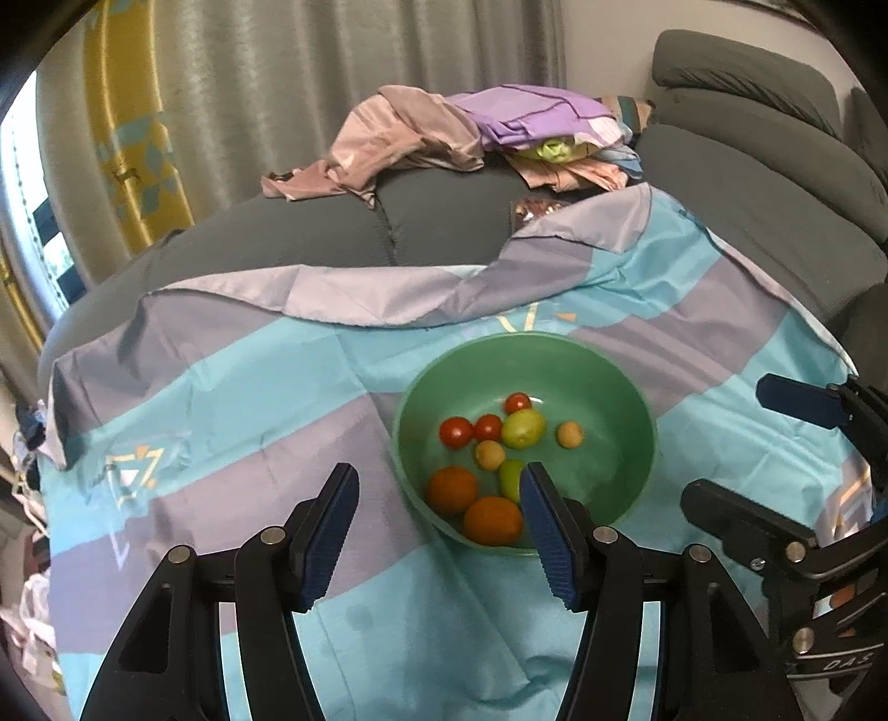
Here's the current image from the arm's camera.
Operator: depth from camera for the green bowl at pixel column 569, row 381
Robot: 32 centimetres
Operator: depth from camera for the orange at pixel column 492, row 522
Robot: 23 centimetres
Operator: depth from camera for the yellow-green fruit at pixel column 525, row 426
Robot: 30 centimetres
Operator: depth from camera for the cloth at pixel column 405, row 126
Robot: 43 centimetres
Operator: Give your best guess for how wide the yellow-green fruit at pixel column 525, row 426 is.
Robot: 4 centimetres
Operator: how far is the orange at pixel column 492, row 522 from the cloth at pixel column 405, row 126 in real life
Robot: 55 centimetres
